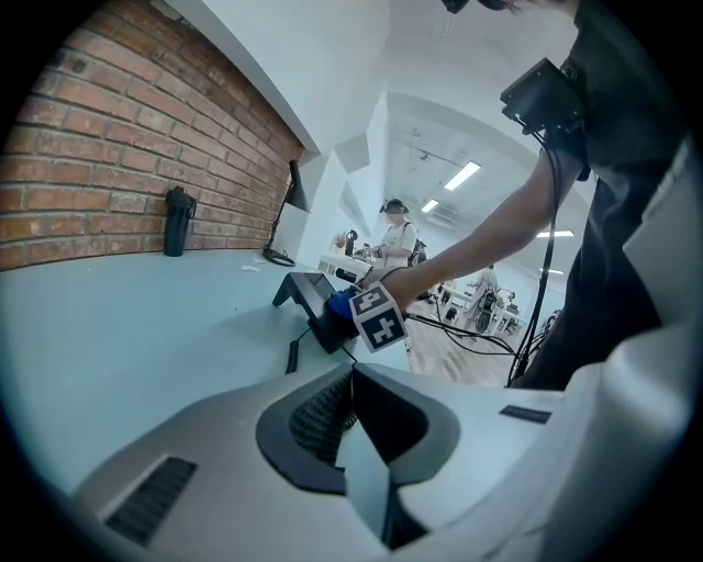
Which one is less deep in the scene, the point at (x=310, y=221) or the point at (x=403, y=192)?
Answer:
The point at (x=310, y=221)
Check which of the point at (x=313, y=234) and the point at (x=493, y=189) is farther from the camera.
Answer:
The point at (x=493, y=189)
Which is closer: the point at (x=435, y=189), the point at (x=296, y=352)?
Answer:
The point at (x=296, y=352)
Does the point at (x=452, y=203) fall at a range of less than 9 m from the camera? Return a boolean.
Answer:
True
Please determine how far apart the point at (x=313, y=234) and the point at (x=452, y=203) are. In meters, please.
Answer:
4.62 m
